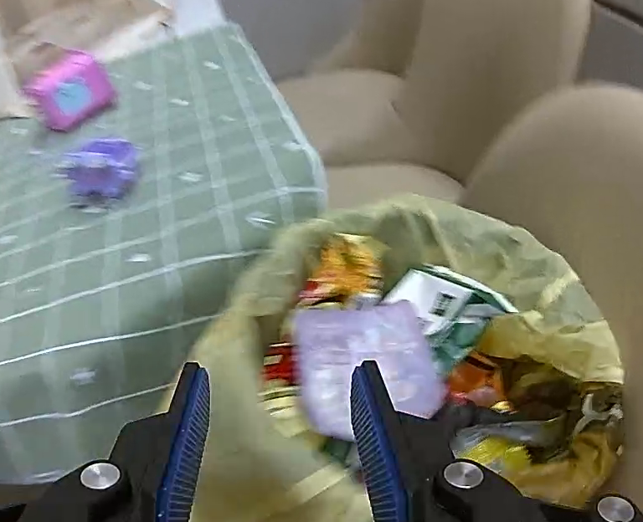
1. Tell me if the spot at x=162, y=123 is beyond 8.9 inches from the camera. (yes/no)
Yes
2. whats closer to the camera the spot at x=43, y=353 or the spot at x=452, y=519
The spot at x=452, y=519
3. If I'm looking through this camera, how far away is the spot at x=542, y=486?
Around 7.7 inches
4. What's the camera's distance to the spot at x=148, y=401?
Around 14.7 inches
